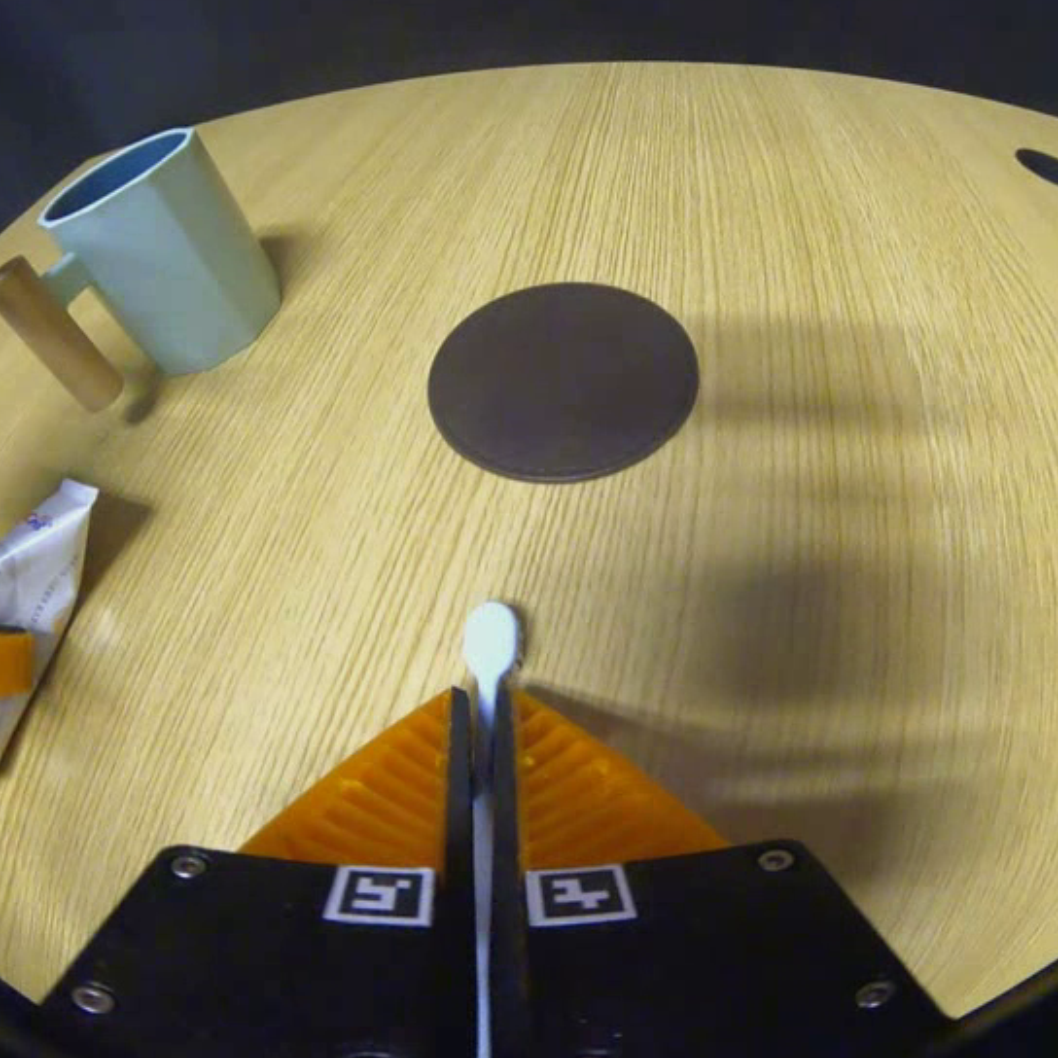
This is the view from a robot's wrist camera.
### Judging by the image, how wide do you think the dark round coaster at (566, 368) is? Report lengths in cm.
8

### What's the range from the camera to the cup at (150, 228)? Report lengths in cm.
18

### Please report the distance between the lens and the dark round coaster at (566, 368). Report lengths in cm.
19

